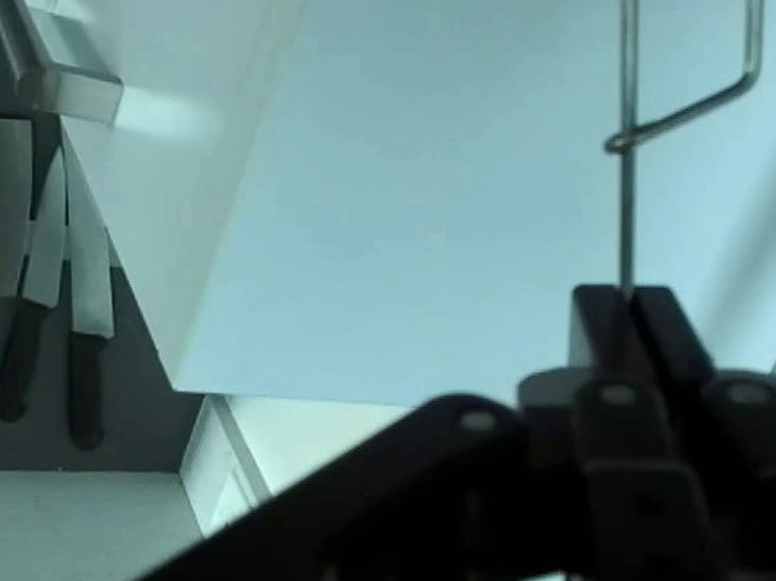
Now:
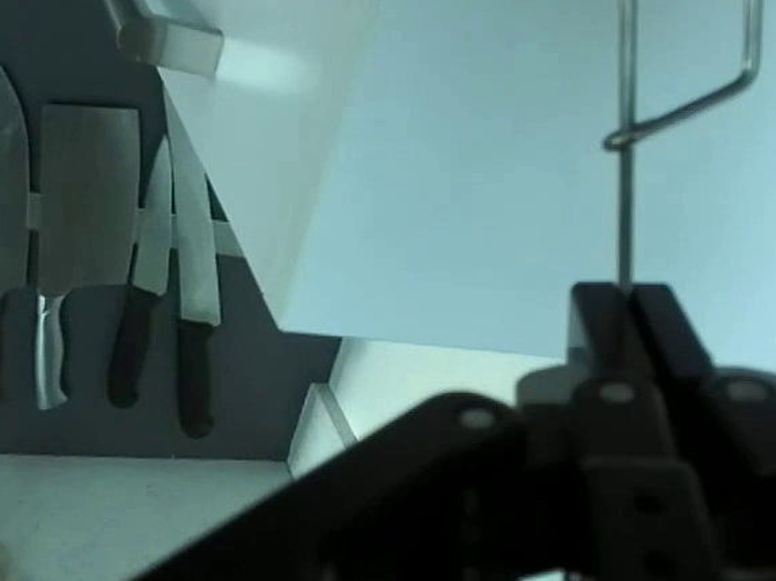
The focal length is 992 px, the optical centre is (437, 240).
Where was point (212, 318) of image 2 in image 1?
[105, 330]
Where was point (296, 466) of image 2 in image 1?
[190, 477]
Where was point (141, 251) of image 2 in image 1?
[32, 263]
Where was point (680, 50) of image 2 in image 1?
[555, 133]
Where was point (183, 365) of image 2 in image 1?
[73, 378]
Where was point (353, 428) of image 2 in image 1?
[247, 441]
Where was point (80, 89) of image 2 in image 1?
out of view
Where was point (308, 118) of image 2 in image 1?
[205, 188]
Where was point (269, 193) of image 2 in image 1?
[166, 253]
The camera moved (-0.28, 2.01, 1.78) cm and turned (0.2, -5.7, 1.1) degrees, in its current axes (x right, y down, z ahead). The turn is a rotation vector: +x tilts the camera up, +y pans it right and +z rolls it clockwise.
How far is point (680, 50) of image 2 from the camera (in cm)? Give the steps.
In image 1: (555, 133)
Lens distortion: small
Without the rotation = (555, 133) rotated by (-0.2, 5.7, -1.1) degrees = (654, 131)
Shift in y = 131 − 50 = 81 px
Pixels from centre = 131 − 240 = -109 px
Depth = (focal length × move down − pixels from centre × move ahead) ÷ shift = (992 × 2.01 − (-109) × 1.78) ÷ 81 = (1993.92 − (-194.02)) ÷ 81 = 2187.94 ÷ 81 = 27.0 cm
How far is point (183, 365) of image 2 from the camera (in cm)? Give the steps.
In image 1: (73, 378)
Lens distortion: small
Without the rotation = (73, 378) rotated by (-0.2, 5.7, -1.1) degrees = (184, 383)
Shift in y = 383 − 365 = 18 px
Pixels from centre = 383 − 240 = 143 px
Depth = (focal length × move down − pixels from centre × move ahead) ÷ shift = (992 × 2.01 − 143 × 1.78) ÷ 18 = (1993.92 − 254.54) ÷ 18 = 1739.38 ÷ 18 = 96.6 cm
